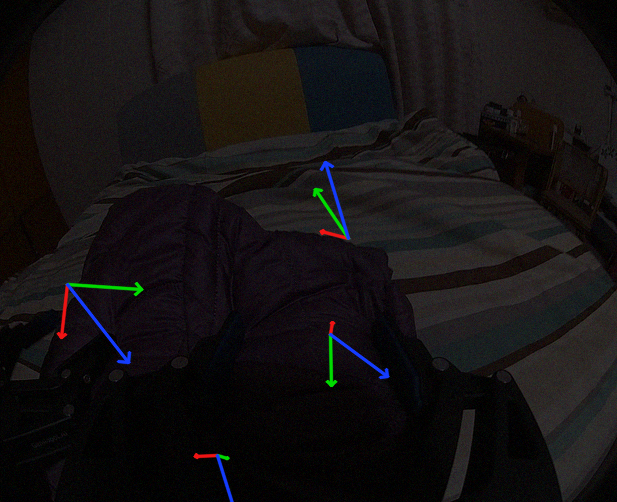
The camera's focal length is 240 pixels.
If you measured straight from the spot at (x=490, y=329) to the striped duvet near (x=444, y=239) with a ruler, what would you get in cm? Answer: 10.6cm
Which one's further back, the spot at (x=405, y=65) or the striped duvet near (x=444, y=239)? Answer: The spot at (x=405, y=65)
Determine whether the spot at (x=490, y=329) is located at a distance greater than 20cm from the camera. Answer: Nope
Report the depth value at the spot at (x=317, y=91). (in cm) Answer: 71.7cm
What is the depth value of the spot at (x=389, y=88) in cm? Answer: 76.2cm
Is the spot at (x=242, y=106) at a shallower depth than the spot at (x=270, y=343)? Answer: Nope
